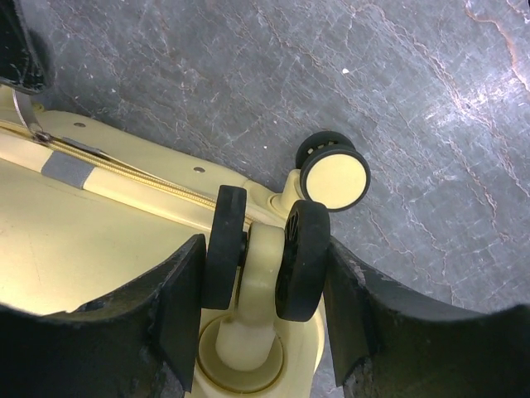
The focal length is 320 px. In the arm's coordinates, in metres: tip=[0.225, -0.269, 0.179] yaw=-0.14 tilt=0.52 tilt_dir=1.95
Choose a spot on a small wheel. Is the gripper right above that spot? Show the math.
Small wheel: pixel (301, 279)
Spot straight below the gripper: (264, 240)
Error right in the picture ≈ 0.020 m
Error up in the picture ≈ -0.001 m
Picture right, in the arm's axes = (cos(yaw), sin(yaw)) = (cos(-0.14), sin(-0.14)) = (0.990, -0.140)
Picture up, in the arm's axes = (-sin(yaw), cos(yaw)) = (0.140, 0.990)
Move = error right × picture right + error up × picture up = 0.020 × (0.990, -0.140) + (-0.001) × (0.140, 0.990) = (0.020, -0.004) m
Goal = tip + move = (0.225, -0.269) + (0.020, -0.004) = (0.245, -0.273) m
Distance to move = √(0.020² + (-0.004)²) = 0.02040 m
Lined up (within 0.02 m)? 0.02040 ≥ 0.02, so no
